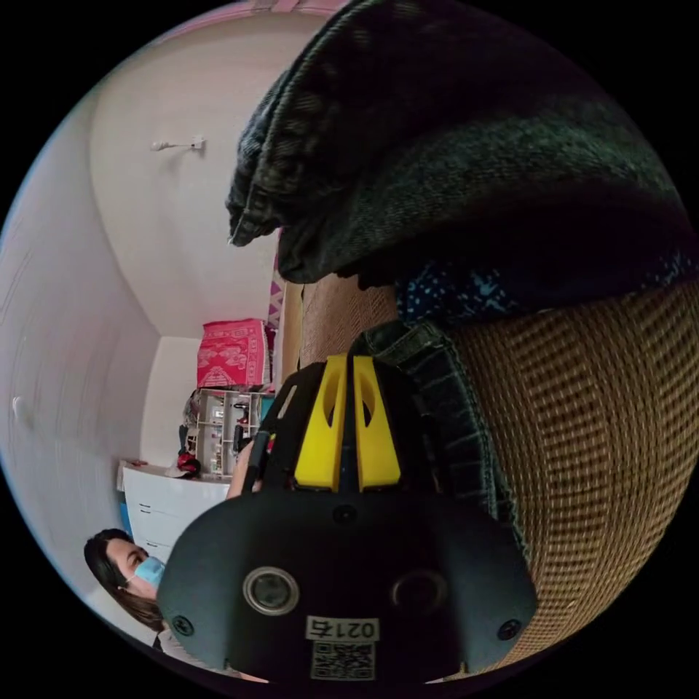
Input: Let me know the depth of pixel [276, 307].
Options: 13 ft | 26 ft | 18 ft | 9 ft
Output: 9 ft
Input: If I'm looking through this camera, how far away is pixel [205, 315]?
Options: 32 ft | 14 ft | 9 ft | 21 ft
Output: 9 ft
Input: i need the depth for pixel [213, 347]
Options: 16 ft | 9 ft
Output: 9 ft
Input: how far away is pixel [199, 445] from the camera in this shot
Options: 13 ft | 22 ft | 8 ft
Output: 8 ft
